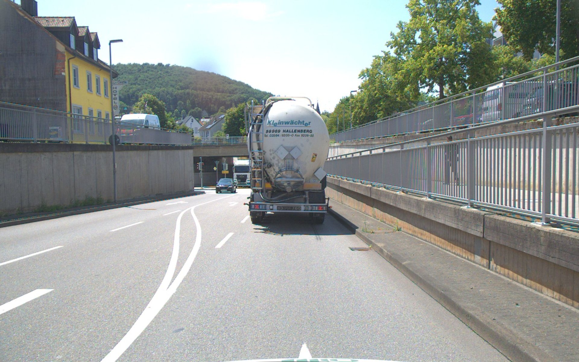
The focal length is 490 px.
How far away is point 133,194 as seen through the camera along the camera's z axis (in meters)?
30.4

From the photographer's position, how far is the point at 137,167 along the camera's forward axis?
31.3 metres

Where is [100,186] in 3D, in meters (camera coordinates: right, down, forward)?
(-9.93, 0.40, 25.01)

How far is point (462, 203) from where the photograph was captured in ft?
30.0

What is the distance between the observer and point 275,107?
14.4 m

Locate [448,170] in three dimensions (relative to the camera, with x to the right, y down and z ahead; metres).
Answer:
(3.01, -0.14, 9.53)

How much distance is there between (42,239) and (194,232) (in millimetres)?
3830

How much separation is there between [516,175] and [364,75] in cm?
3980

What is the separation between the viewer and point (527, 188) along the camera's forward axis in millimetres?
6375

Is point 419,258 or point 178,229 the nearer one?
point 419,258

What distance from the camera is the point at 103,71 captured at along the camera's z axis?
4846 centimetres

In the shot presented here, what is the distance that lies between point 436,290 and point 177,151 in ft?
127

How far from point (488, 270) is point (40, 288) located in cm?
638

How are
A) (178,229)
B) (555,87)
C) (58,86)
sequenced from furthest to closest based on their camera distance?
(58,86)
(178,229)
(555,87)

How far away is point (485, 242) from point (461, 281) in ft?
4.23

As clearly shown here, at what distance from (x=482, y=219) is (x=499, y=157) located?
939mm

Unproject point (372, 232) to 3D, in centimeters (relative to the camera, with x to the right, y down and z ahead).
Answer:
(204, 134, 1273)

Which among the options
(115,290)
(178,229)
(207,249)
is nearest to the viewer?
(115,290)

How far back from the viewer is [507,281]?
648cm

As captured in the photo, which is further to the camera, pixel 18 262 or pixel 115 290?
pixel 18 262

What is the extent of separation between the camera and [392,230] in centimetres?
1288

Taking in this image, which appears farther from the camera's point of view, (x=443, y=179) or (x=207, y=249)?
(x=207, y=249)

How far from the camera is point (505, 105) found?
1493 cm
